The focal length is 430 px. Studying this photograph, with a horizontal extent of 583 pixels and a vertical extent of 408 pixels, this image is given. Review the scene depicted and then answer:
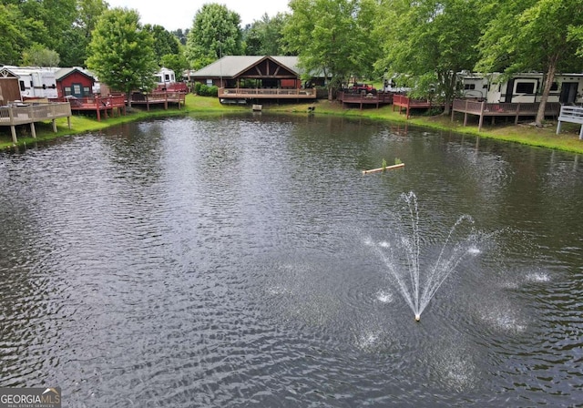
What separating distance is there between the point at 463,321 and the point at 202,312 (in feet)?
23.6

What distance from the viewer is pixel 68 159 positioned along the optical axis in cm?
2922

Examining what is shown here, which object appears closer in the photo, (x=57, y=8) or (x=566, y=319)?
(x=566, y=319)

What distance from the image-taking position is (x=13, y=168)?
26.3 m

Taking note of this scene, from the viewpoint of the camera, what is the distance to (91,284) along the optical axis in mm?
13359

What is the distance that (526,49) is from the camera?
3400cm

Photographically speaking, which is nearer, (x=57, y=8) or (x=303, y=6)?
(x=303, y=6)

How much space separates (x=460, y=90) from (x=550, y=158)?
64.7 feet

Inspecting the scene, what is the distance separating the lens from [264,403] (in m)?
8.96

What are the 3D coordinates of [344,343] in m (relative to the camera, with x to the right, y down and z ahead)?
(1.34, 3.52, 10.70)

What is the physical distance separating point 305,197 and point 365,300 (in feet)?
32.7

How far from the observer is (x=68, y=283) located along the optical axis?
13414 millimetres

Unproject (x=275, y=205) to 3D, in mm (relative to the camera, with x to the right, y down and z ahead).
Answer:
(-772, 66, 20609)

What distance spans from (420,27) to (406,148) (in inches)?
615

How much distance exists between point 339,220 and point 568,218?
10269 millimetres

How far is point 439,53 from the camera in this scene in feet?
143

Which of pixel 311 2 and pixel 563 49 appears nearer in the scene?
pixel 563 49

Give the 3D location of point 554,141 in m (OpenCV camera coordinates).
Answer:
(21.10, -5.01, 34.16)

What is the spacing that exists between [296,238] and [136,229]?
21.7ft

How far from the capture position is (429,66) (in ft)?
147

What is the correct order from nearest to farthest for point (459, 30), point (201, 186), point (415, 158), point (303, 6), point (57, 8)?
point (201, 186) → point (415, 158) → point (459, 30) → point (303, 6) → point (57, 8)

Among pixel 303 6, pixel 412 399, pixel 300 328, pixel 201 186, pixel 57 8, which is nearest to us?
pixel 412 399

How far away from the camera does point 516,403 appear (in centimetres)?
895
